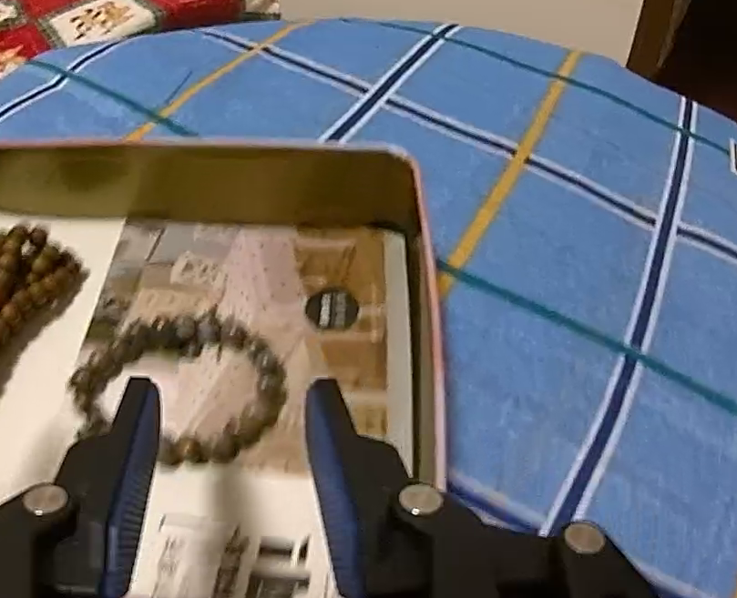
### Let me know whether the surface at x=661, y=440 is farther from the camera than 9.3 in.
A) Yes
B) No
B)

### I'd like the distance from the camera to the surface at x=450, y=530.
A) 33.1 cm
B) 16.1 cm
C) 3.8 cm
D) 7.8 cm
D)

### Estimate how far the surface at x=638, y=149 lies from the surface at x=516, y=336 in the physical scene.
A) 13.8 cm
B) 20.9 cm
A)

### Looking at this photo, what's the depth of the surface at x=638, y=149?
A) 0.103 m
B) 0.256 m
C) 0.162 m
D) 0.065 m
B)

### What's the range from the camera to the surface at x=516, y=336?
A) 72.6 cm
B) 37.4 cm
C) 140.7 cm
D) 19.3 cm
D)

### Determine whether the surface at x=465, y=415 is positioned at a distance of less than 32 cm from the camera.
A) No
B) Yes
B)

